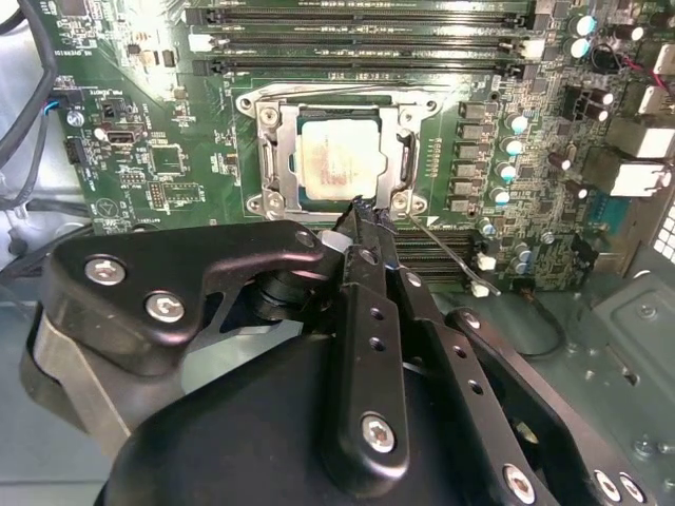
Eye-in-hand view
[request] Measured from the camera, is the point at 220,265 farther than the cpu cover at 405,147? Yes or no?
[reply] no
[request] Depth of the point at 302,72 minus depth of the point at 497,489?
[reply] about 139 mm
[request] The point at 410,76 closer than the point at 280,401? Yes or no?
[reply] no
[request] I want to know how far the point at 165,188 is from the camera.
[reply] about 232 mm
[request] How far into the scene is the point at 126,130, counting from the camera?
[reply] about 211 mm
[request] How far is the point at 220,265 from the cpu cover at 405,147?
[reply] about 155 mm
[request] Determine the distance from the point at 410,76 to the point at 126,130.
[reply] about 146 mm
